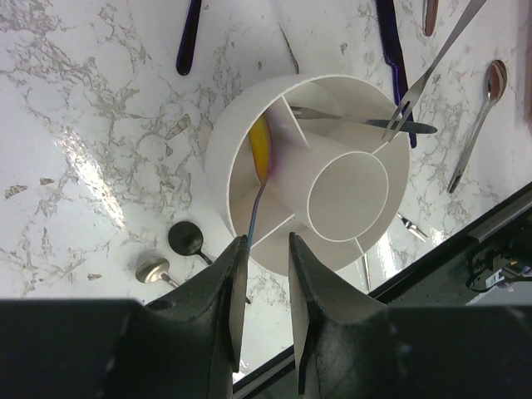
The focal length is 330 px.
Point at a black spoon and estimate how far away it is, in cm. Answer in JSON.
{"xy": [185, 236], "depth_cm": 29.5}
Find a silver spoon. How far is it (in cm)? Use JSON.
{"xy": [152, 270], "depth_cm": 28.7}
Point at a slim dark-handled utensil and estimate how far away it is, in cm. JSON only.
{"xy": [185, 56], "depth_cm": 24.9}
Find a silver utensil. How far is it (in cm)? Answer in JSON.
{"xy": [497, 75], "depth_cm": 38.7}
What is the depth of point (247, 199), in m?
0.270
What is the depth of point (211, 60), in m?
0.260
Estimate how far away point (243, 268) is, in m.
0.131
